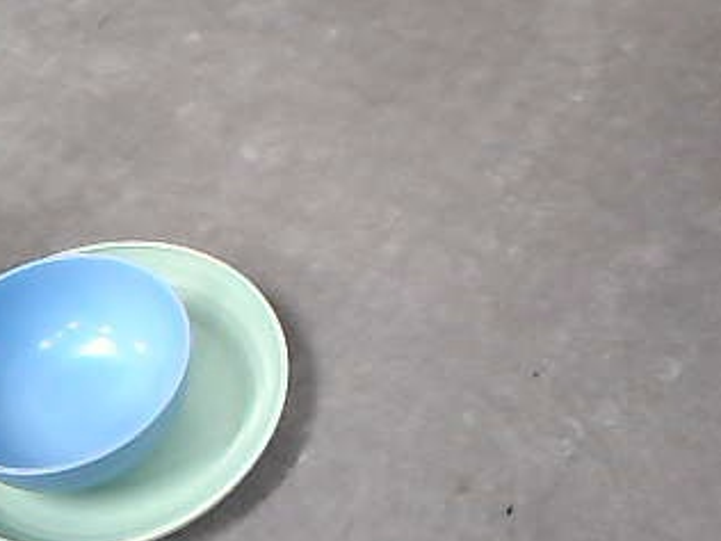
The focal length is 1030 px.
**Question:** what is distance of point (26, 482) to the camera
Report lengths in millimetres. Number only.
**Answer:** 458

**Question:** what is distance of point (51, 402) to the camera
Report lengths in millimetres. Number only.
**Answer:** 528

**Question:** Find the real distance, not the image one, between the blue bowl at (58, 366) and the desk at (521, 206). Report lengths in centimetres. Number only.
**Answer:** 28.5

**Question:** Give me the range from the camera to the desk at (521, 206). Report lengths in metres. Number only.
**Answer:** 0.626

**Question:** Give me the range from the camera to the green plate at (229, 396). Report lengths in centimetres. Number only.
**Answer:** 53.3

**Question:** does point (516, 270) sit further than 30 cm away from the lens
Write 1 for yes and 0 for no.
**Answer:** 1

